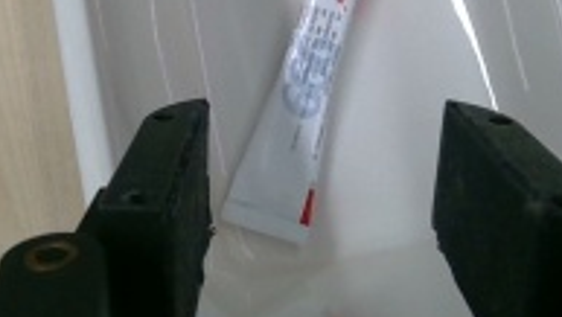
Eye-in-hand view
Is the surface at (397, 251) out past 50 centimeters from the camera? Nope.
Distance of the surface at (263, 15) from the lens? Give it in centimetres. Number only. 26.0
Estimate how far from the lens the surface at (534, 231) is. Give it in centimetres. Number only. 7.3
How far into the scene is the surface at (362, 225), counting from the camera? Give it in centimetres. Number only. 25.6
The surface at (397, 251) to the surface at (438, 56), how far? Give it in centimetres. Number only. 8.1
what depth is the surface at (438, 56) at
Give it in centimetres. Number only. 25.9
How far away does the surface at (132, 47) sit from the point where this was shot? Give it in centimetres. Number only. 26.4
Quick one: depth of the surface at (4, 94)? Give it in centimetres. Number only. 26.5
